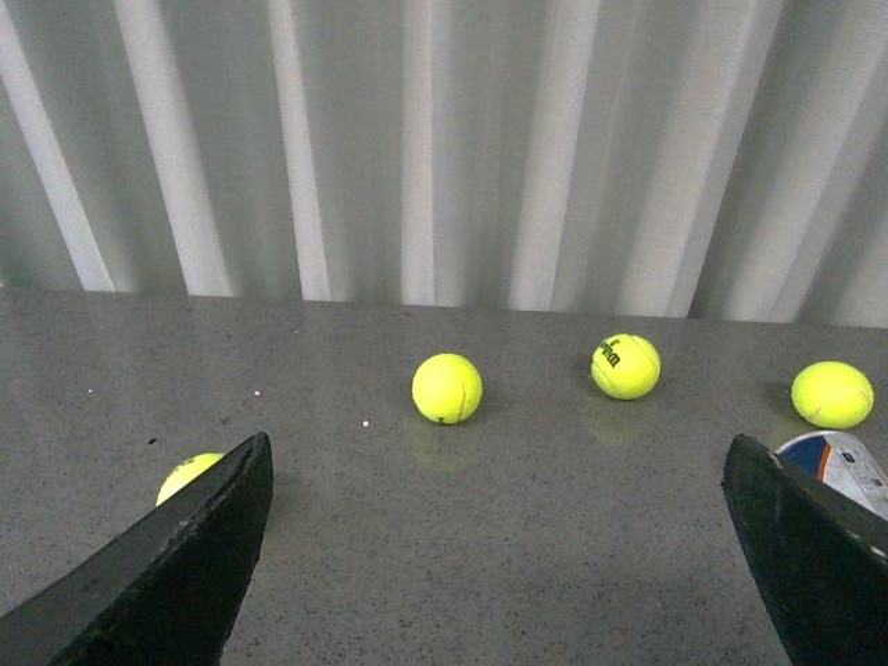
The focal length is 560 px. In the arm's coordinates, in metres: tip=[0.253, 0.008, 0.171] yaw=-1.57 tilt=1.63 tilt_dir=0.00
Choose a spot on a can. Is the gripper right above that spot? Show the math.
Can: pixel (834, 457)
Spot straight below the gripper: below the picture
Error right in the picture: about 0.301 m
Error up in the picture: about 0.257 m
Picture right, in the arm's axes = (cos(yaw), sin(yaw)) = (cos(-1.57), sin(-1.57)) = (0.001, -1.000)
Picture up, in the arm's axes = (-sin(yaw), cos(yaw)) = (1.000, 0.001)
Move = error right * picture right + error up * picture up = 0.301 * (0.001, -1.000) + 0.257 * (1.000, 0.001) = (0.257, -0.301) m
Goal = tip + move = (0.253, 0.008) + (0.257, -0.301) = (0.510, -0.293) m
Distance to move = sqrt(0.257^2 + (-0.301)^2) = 0.396 m
Lined up (within 0.02 m)? 0.396 >= 0.02, so no
